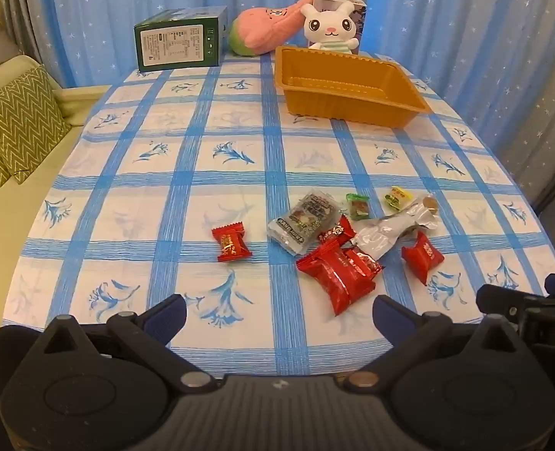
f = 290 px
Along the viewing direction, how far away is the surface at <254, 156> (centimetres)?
Approx. 38.8 cm
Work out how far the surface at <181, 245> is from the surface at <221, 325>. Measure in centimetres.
Approx. 9.7 cm
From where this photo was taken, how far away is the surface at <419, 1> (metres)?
Approx. 0.616 m
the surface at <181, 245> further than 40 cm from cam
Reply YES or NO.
NO
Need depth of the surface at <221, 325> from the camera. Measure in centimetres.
Approx. 24.0 cm
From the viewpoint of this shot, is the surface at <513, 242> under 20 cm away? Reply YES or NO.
NO
